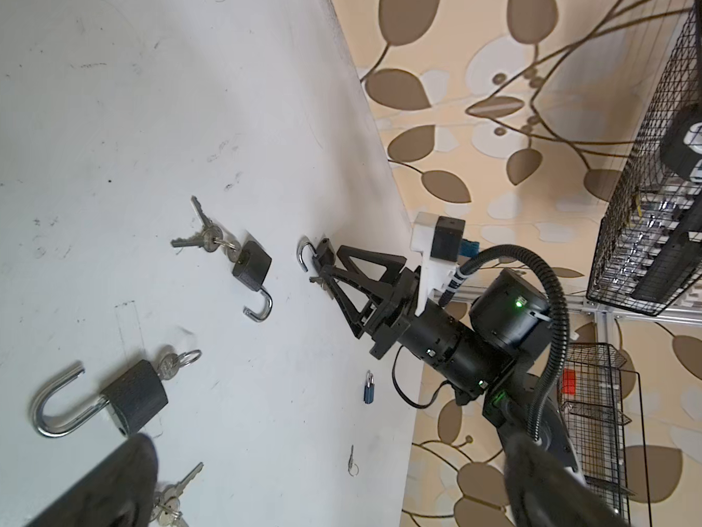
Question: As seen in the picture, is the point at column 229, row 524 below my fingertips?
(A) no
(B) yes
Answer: (B)

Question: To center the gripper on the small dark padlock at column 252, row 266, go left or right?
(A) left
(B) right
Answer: (A)

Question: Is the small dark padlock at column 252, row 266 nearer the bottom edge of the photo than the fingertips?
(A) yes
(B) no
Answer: (B)

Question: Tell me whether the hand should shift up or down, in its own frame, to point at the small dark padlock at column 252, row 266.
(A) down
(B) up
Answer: (A)

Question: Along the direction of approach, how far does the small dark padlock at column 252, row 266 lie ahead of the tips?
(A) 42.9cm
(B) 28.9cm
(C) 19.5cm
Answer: (C)

